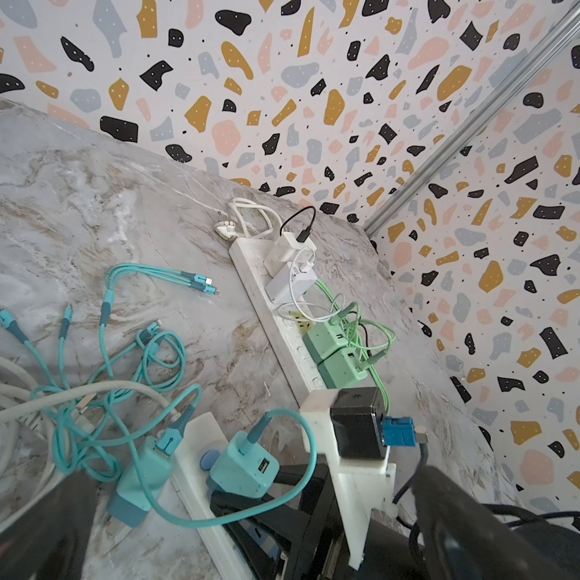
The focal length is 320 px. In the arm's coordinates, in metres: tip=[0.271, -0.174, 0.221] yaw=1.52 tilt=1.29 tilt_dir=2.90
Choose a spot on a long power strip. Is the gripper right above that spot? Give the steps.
Long power strip: pixel (247, 250)
Where the gripper would land: (92, 570)
Gap right in the picture ≈ 0.091 m
Gap up in the picture ≈ 0.348 m
Picture right, in the arm's axes = (cos(yaw), sin(yaw)) = (cos(1.52), sin(1.52)) = (0.051, 0.999)
Picture up, in the arm's axes = (-sin(yaw), cos(yaw)) = (-0.999, 0.051)
Move = gap right × picture right + gap up × picture up = 0.091 × (0.051, 0.999) + 0.348 × (-0.999, 0.051) = (-0.343, 0.109) m
New position = tip + move = (0.271, -0.174) + (-0.343, 0.109) = (-0.072, -0.065) m
Distance to move = √((-0.343)² + 0.109²) = 0.360 m
Lined up (within 0.02 m)? 0.360 ≥ 0.02, so no
